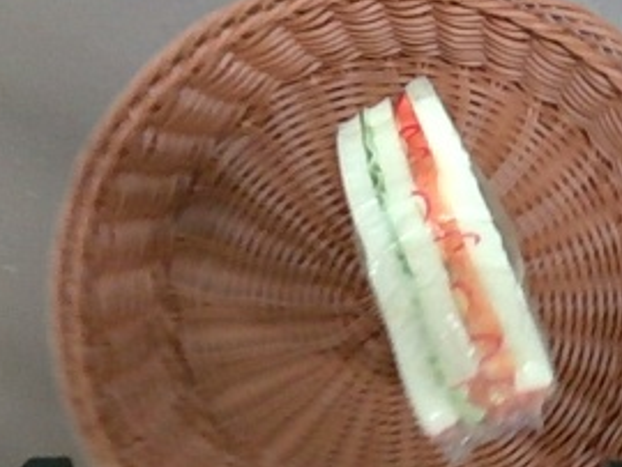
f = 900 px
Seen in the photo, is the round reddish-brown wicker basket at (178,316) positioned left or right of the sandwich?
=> Left
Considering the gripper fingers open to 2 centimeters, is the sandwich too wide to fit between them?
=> Yes
